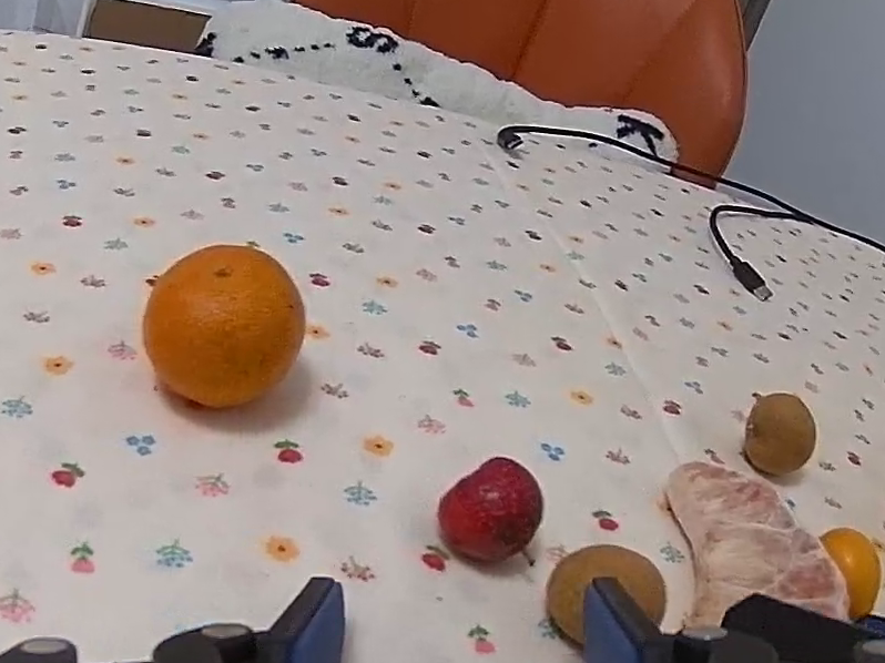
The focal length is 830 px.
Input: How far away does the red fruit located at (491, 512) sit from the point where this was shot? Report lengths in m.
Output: 0.188
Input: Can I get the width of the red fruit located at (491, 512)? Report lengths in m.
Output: 0.026
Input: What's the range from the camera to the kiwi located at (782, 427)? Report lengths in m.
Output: 0.264
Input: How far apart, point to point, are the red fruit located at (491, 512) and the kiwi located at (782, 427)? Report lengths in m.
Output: 0.127
